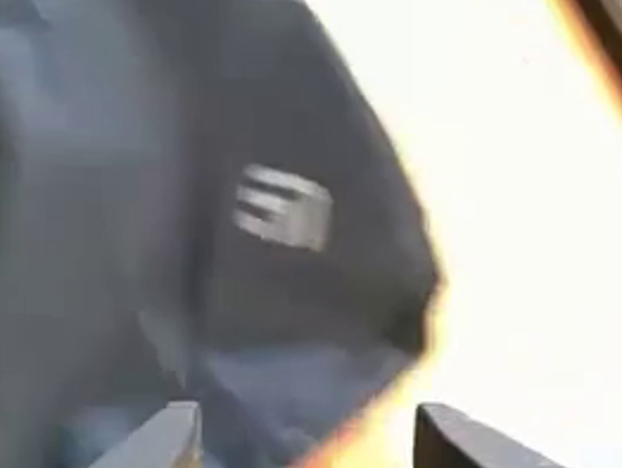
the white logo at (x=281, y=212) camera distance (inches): 10
